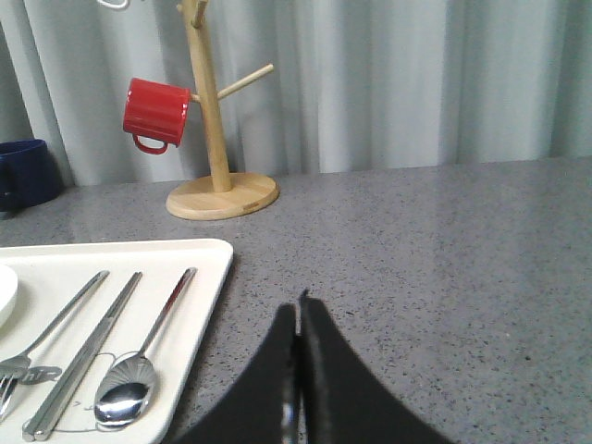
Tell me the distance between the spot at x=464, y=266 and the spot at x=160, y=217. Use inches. 14.3 inches
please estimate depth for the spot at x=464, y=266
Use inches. 16.3 inches
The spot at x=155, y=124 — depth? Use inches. 20.9 inches
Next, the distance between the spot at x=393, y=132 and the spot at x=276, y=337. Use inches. 24.0 inches
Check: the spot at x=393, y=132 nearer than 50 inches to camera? Yes
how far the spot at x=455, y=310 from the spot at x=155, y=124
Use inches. 14.9 inches
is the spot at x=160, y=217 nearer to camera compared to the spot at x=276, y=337 No
